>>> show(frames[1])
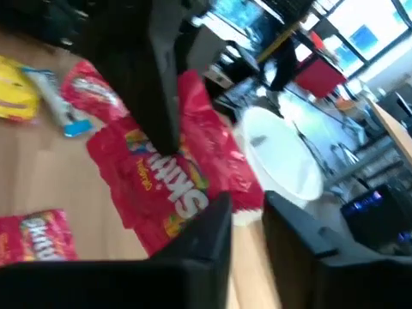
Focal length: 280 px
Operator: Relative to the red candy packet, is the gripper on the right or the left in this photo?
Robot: right
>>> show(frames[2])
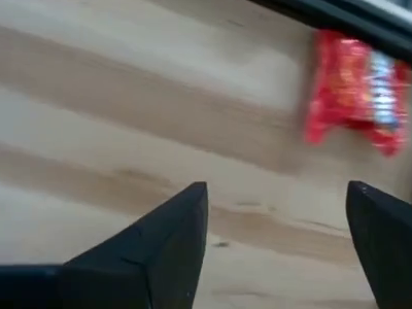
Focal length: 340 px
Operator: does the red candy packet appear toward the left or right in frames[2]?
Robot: right
